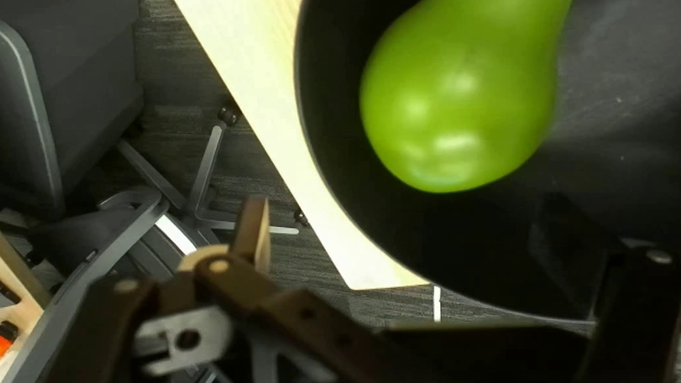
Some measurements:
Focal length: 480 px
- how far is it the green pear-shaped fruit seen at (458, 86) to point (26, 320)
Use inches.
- 42.5 in
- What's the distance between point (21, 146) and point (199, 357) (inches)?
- 44.7 in
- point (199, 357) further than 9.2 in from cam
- no
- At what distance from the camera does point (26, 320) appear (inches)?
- 37.1 in
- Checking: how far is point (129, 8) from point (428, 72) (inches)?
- 48.5 in
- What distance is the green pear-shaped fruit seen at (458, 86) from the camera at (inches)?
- 5.5 in
